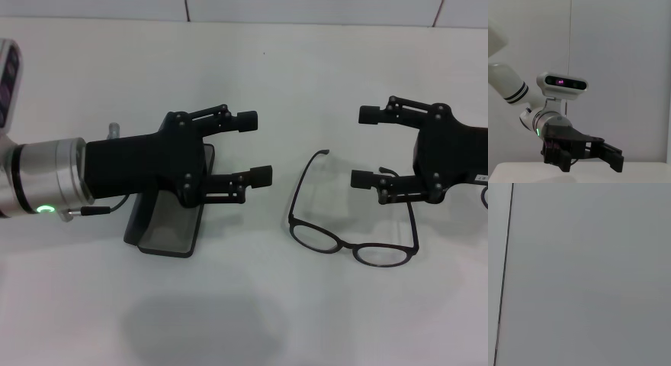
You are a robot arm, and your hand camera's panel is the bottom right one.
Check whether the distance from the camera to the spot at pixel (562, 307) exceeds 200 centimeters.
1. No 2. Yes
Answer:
1
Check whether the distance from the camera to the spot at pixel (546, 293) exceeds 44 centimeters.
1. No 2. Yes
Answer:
2
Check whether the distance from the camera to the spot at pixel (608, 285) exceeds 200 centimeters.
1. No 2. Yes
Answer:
1
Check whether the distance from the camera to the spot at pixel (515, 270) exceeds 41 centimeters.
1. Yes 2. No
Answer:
1
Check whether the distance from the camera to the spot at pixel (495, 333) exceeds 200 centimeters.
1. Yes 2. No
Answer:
2
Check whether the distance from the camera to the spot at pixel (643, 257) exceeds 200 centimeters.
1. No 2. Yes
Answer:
1
